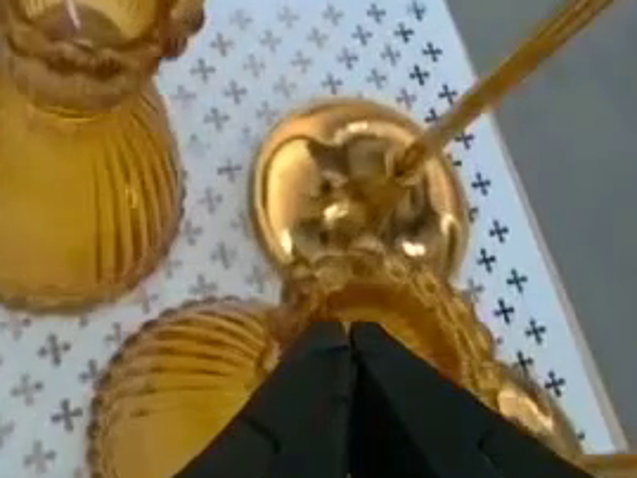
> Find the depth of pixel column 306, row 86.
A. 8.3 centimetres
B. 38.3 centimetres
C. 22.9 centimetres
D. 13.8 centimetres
C
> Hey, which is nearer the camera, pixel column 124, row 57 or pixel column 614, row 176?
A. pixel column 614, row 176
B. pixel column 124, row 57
B
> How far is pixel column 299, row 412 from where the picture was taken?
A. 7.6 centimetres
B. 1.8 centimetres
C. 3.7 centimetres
A
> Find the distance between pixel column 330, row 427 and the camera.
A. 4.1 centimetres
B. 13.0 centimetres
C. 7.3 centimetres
C
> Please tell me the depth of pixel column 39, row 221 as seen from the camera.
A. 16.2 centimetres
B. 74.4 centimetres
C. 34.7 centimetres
A
